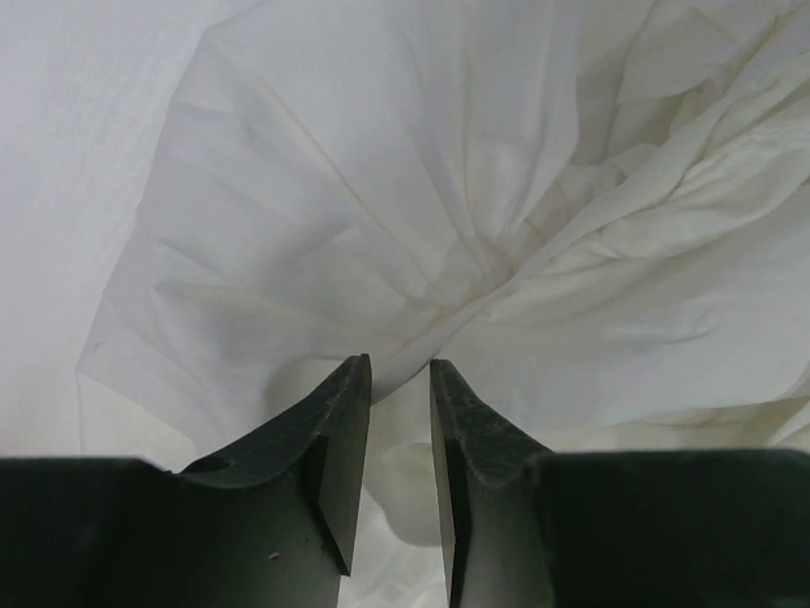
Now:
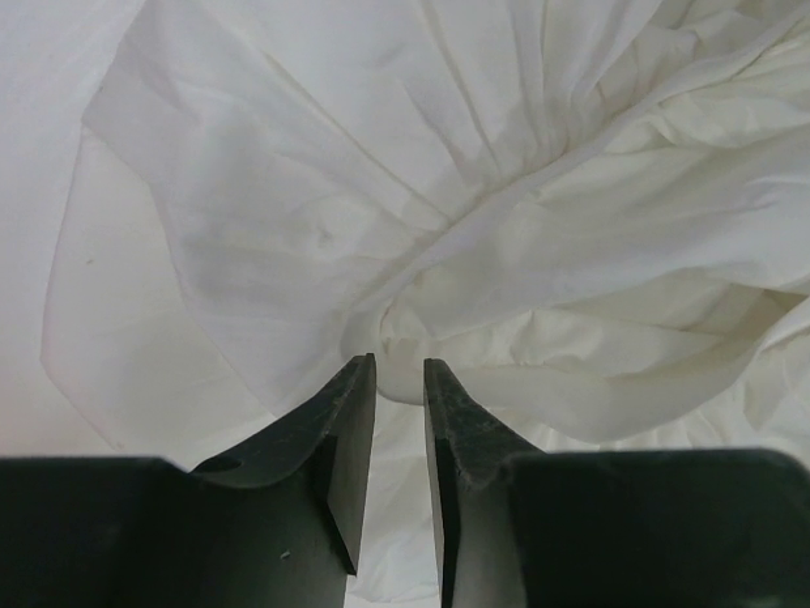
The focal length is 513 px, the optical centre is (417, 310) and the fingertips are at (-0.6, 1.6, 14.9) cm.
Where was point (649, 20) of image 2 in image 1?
[568, 161]
